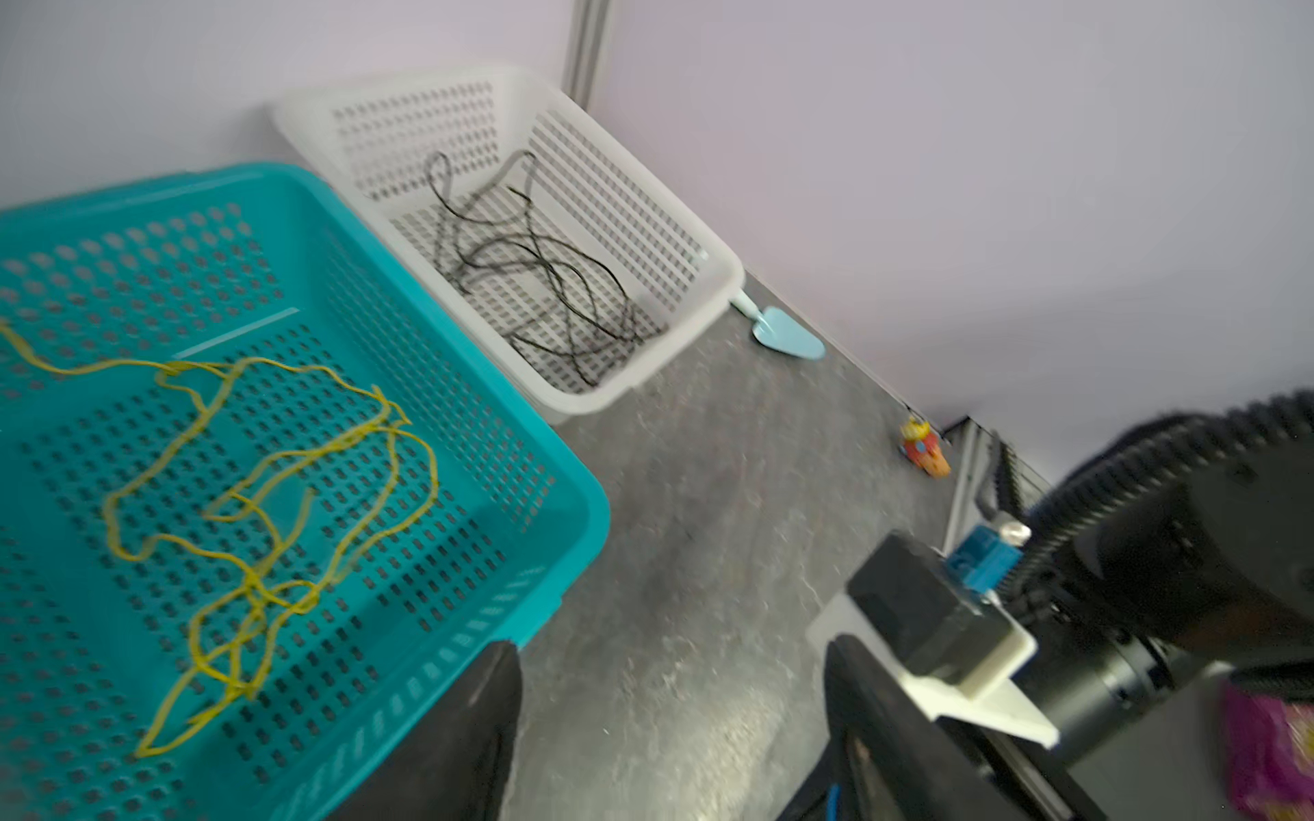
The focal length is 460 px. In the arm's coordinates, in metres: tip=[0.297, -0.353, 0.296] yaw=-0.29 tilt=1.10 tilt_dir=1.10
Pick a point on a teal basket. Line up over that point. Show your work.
Teal basket: pixel (456, 370)
Going straight down, the gripper lands at: (524, 728)
Offset right in the picture ≈ -0.084 m
Offset up in the picture ≈ 0.188 m
Picture right, in the arm's axes = (cos(yaw), sin(yaw)) = (cos(-0.29), sin(-0.29)) = (0.958, -0.286)
Picture up, in the arm's axes = (-sin(yaw), cos(yaw)) = (0.286, 0.958)
Move = offset right · picture right + offset up · picture up = -0.084 · (0.958, -0.286) + 0.188 · (0.286, 0.958) = (-0.027, 0.204) m
Target = tip + move = (0.297, -0.353) + (-0.027, 0.204) = (0.270, -0.149) m
Length of the move = √((-0.027)² + 0.204²) = 0.206 m
Already lined up (within 0.02 m)? 0.206 ≥ 0.02, so no
